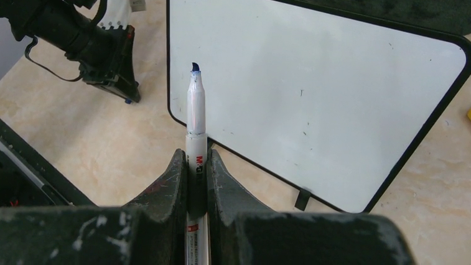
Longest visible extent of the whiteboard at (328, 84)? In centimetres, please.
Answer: 29.8 cm
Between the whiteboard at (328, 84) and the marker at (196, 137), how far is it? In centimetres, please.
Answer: 18.4 cm
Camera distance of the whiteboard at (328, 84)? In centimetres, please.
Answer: 25.4 cm
